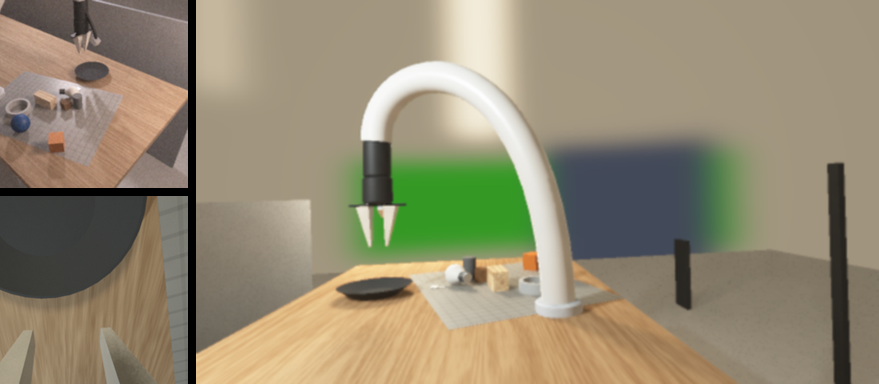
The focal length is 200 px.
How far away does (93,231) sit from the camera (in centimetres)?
18.1

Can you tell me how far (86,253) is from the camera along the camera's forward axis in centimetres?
18.8

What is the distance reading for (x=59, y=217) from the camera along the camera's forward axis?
6.74 inches

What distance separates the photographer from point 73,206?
0.552 ft

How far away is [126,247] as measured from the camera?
0.175 metres

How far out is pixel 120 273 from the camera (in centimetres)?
21.6
